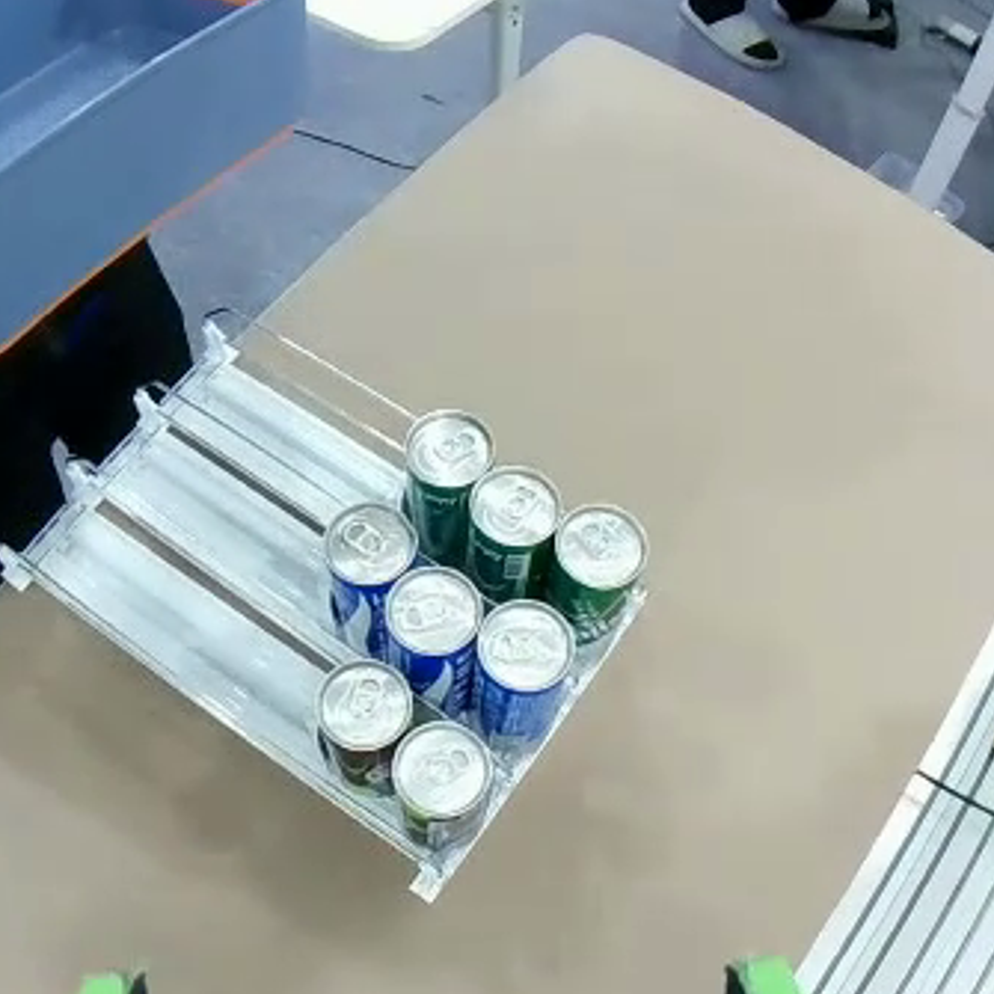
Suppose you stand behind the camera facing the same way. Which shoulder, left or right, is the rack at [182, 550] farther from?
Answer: right
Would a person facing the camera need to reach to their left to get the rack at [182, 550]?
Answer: no
